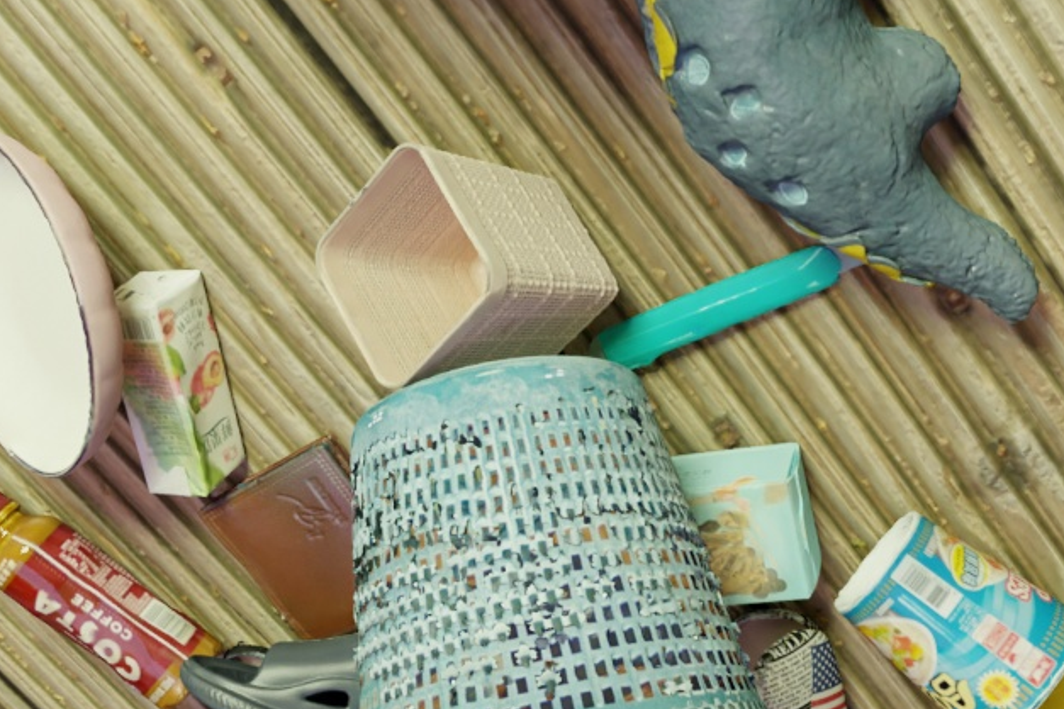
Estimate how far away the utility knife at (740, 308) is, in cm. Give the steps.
Edge pixels: (598, 356), (841, 253)
Physical size across the view ≈ 13.9 cm
Size in the image = √((841 − 598)² + (356 − 253)²) = 264 px
Focal length ≈ 1560 px
Depth = focal length × physical size ÷ size in the image = 1560 × 13.9 ÷ 264 = 82.1 cm
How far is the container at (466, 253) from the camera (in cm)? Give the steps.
Edge pixels: (349, 335), (573, 207)
Physical size across the view ≈ 12.8 cm
Size in the image = √((573 − 349)² + (335 − 207)²) = 258 px
Depth = focal length × physical size ÷ size in the image = 1560 × 12.8 ÷ 258 = 77.4 cm
